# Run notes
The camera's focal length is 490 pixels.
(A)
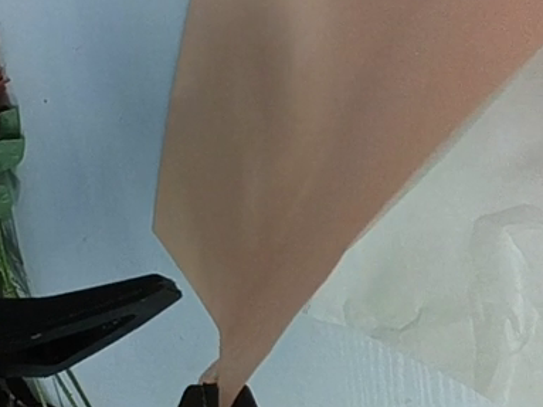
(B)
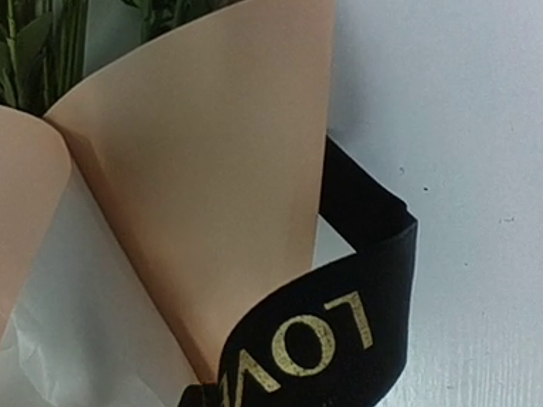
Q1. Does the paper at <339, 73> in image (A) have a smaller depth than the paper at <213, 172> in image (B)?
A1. no

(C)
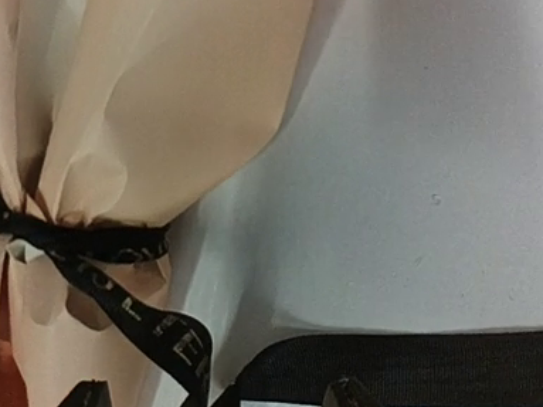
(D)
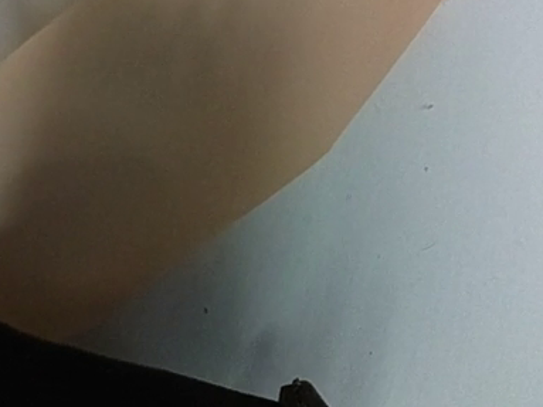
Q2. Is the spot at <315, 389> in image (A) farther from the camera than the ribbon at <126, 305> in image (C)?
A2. yes

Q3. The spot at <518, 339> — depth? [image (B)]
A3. 0.20 m

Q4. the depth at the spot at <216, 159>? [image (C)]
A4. 0.14 m

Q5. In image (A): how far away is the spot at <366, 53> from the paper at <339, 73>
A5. 0.02 m

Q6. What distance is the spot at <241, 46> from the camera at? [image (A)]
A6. 0.26 m

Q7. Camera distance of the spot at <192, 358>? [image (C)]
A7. 0.12 m

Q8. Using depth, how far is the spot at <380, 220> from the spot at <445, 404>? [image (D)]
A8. 0.06 m

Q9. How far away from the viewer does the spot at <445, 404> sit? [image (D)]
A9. 0.13 m

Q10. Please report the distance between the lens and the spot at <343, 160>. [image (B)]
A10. 0.19 m

